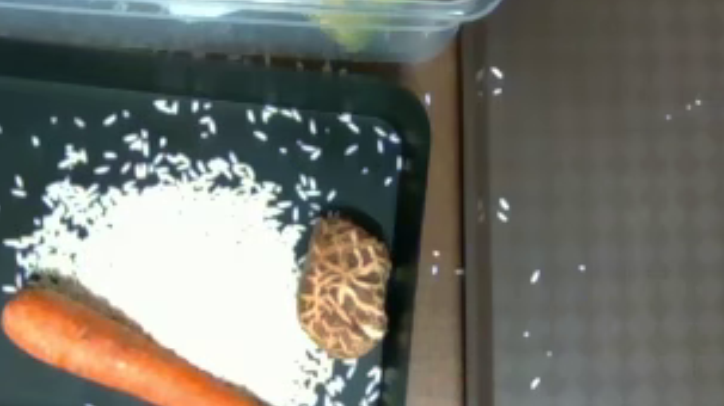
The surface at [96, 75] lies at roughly 14.9 in from the camera.
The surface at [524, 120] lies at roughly 15.0 in from the camera.
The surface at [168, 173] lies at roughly 14.7 in from the camera.
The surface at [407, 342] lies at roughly 14.3 in from the camera.
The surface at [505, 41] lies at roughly 15.1 in from the camera.
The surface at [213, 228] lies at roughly 14.6 in from the camera.
